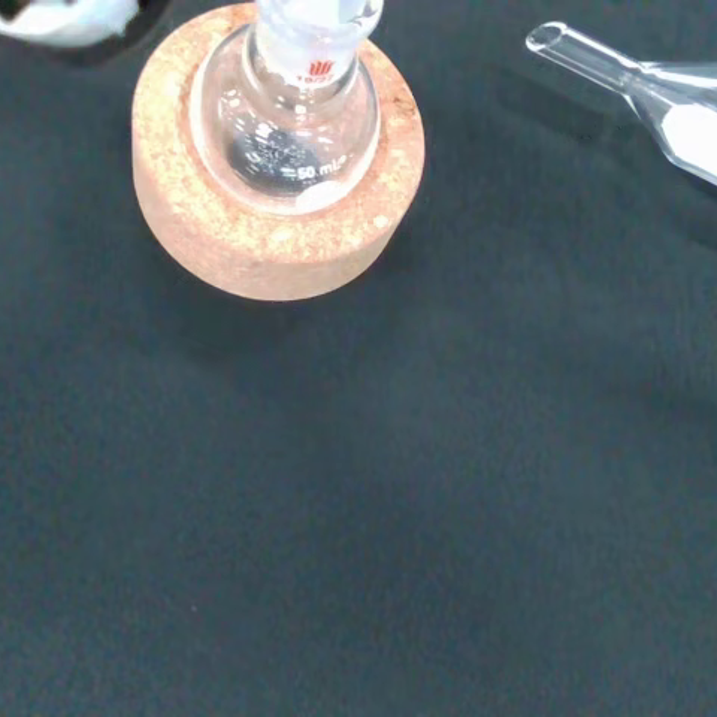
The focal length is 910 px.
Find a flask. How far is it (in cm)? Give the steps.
Location: (286, 120)
Edges: (191, 108), (378, 108)
Span in the image = 378 − 191 = 187 px
Physical span ≈ 4.8 cm
Depth = focal length × physical span ÷ span in the image = 910 × 4.8 ÷ 187 = 23.4 cm
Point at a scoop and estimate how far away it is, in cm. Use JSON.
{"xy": [699, 126], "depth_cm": 30.2}
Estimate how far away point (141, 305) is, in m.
0.25
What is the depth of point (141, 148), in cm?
23.5
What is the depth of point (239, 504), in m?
0.24
